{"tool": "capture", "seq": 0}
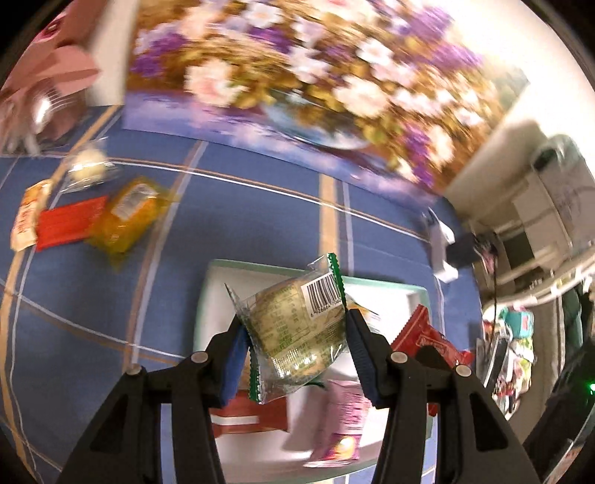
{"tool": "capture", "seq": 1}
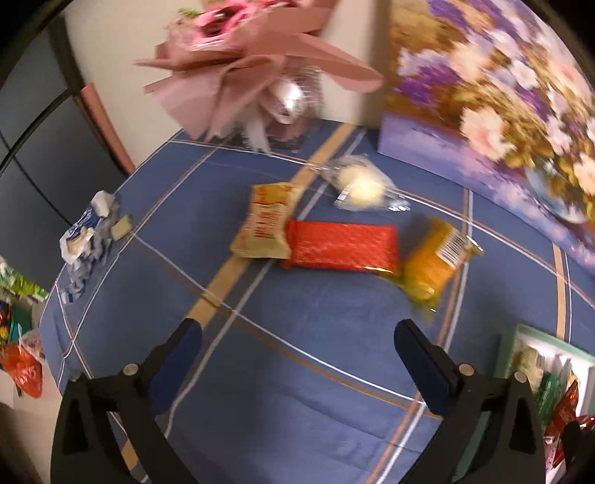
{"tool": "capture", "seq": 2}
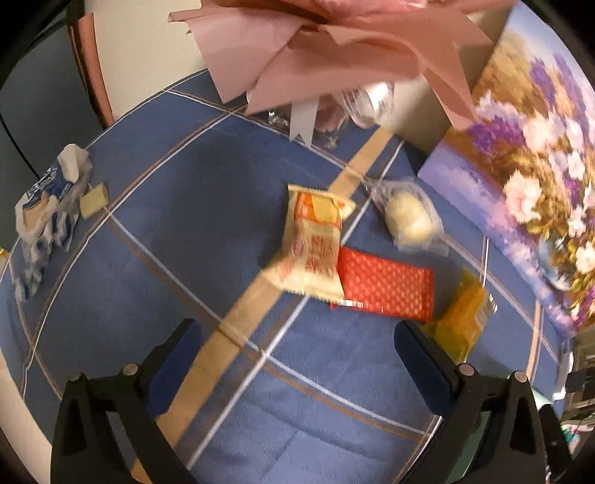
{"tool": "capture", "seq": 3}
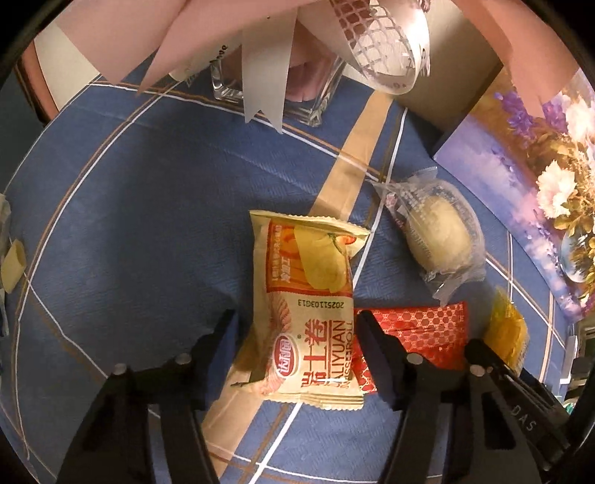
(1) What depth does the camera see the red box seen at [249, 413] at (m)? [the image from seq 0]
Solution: 0.164
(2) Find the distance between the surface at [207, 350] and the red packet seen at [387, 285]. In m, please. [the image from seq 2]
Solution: 0.171
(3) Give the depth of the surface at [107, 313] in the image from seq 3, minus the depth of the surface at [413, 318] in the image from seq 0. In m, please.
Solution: -0.064
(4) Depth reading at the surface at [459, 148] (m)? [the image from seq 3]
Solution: 0.170
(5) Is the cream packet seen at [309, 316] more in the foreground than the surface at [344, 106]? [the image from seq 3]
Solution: yep
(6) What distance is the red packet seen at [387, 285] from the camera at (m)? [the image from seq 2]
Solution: 0.203
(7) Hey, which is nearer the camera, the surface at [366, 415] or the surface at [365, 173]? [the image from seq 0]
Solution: surface at [366, 415]
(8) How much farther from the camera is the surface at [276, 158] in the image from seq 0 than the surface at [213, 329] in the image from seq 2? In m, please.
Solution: 0.159
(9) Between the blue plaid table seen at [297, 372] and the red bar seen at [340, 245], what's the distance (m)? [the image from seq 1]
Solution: 0.130
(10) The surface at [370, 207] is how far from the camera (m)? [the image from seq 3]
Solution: 0.160
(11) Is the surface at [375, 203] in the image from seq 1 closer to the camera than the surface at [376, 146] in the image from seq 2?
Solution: yep
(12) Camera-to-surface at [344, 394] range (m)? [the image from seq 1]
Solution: 0.166
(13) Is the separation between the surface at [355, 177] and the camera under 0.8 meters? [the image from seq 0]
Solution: yep
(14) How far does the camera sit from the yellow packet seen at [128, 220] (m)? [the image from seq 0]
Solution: 0.178
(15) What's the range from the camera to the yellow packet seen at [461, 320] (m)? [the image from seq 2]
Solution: 0.167
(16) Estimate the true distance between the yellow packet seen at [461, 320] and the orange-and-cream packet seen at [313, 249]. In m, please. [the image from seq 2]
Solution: 0.157
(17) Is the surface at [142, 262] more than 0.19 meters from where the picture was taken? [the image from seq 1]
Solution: yep
